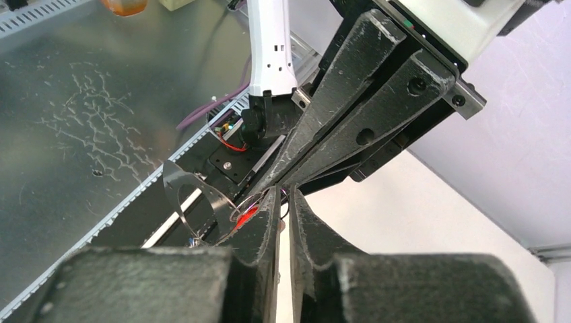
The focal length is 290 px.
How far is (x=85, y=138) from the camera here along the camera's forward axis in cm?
45.6

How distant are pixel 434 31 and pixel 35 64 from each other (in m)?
0.602

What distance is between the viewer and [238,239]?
0.084 m

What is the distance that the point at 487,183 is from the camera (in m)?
0.726

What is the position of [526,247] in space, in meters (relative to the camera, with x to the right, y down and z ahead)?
(0.644, 0.233, 0.774)

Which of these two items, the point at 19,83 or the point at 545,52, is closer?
the point at 19,83

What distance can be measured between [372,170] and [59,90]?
0.529m

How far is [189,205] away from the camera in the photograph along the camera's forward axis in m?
0.475

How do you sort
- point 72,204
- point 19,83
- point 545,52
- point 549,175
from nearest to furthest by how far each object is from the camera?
point 72,204 < point 19,83 < point 545,52 < point 549,175

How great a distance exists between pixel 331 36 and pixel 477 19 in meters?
0.616

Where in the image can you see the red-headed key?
[248, 213]

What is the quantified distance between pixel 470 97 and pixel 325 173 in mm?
81

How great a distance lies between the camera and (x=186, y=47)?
596mm

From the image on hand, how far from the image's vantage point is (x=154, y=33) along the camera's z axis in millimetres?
581

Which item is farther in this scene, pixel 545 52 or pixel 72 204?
pixel 545 52

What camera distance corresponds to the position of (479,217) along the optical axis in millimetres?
708

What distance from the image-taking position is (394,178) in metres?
0.659

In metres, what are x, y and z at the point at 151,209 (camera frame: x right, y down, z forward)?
(-0.212, 0.075, 0.450)
